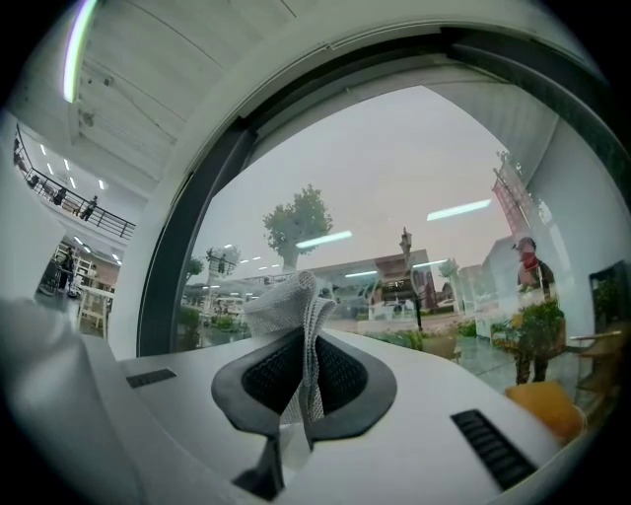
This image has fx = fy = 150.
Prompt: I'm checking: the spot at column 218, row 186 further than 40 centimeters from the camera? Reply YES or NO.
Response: YES.

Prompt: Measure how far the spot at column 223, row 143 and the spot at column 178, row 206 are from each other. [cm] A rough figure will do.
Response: 57 centimeters.

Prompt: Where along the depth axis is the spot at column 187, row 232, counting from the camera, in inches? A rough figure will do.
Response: 22 inches.

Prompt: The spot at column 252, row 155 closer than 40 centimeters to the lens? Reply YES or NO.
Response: NO.

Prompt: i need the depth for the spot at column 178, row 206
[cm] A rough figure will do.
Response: 52 centimeters.

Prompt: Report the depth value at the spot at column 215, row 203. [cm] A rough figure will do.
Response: 65 centimeters.

